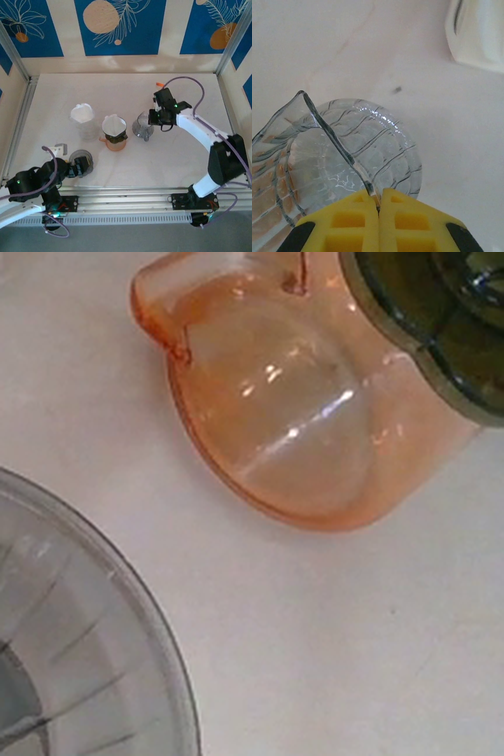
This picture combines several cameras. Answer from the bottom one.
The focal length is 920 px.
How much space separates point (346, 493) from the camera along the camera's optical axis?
1.040 feet

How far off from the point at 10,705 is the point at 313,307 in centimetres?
13.4

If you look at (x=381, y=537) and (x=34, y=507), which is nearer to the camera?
(x=34, y=507)

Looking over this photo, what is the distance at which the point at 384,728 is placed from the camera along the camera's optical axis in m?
0.308

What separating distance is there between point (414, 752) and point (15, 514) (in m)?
0.188

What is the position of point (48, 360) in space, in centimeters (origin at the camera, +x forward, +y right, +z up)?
(28.1, -6.3, 4.5)

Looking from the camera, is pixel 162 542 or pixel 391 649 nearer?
pixel 162 542

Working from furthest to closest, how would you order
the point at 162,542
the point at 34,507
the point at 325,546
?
the point at 325,546, the point at 162,542, the point at 34,507

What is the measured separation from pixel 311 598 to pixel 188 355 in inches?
3.51

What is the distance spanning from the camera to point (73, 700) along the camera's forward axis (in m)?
0.184

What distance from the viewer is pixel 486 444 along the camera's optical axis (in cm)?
39.2

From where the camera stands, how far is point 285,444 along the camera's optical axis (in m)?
0.300

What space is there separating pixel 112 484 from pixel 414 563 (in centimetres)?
12.1

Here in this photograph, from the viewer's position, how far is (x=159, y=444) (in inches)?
11.60

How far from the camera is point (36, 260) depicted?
0.956ft

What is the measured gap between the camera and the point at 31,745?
188 mm

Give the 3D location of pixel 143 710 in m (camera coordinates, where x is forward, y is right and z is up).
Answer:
(0.178, -0.021, -0.041)

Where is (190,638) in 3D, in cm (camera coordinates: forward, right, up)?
(27.6, -1.9, -4.0)

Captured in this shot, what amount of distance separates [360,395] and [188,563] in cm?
7.1

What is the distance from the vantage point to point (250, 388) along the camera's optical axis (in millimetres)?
292

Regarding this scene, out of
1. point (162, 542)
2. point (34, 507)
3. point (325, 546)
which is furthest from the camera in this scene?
point (325, 546)

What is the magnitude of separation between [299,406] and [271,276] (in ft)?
0.163
